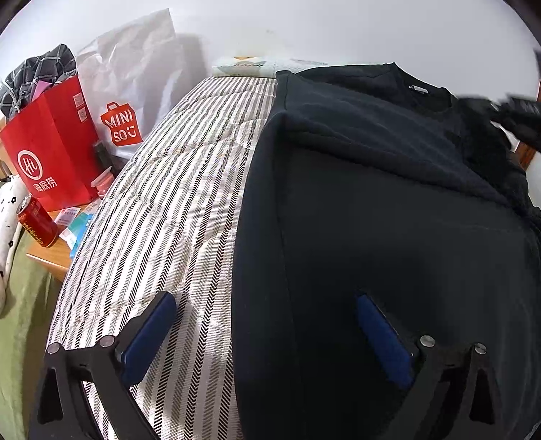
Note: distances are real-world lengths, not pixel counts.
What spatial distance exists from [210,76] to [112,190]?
1.066ft

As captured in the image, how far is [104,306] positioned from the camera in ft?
0.31

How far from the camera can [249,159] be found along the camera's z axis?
18.2cm

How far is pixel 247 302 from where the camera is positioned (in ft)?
0.30

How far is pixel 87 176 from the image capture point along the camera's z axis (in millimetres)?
327

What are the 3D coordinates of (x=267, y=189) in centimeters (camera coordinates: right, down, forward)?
(-0.2, -1.7, 12.8)

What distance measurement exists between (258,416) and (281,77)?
376 mm

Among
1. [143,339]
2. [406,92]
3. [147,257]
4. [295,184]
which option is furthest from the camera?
[406,92]

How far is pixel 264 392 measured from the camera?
0.232 ft

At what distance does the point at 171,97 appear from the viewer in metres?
0.33

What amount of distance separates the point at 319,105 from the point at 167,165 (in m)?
0.16

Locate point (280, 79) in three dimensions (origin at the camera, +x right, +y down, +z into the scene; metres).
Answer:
(0.015, -0.214, 0.288)

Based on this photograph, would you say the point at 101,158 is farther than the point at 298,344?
Yes

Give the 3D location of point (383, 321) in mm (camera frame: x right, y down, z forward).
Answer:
(48, 42, 78)

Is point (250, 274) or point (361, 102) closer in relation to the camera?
point (250, 274)

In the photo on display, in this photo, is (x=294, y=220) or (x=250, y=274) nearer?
(x=250, y=274)

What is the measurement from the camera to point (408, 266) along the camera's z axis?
0.12 metres

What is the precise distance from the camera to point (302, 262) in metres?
0.12

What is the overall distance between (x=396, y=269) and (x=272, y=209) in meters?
0.09

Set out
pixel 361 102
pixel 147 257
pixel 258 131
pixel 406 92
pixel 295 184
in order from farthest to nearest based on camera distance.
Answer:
pixel 406 92 → pixel 361 102 → pixel 258 131 → pixel 295 184 → pixel 147 257

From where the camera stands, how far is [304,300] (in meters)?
0.11

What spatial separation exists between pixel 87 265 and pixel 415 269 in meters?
0.22
